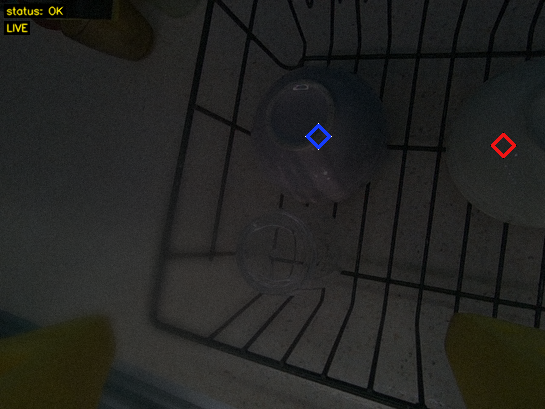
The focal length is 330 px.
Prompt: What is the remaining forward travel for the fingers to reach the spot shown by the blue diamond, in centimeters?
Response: 15.8

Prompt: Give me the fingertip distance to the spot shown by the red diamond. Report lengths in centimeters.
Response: 18.6

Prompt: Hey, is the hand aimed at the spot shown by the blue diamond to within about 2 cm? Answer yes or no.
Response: No.

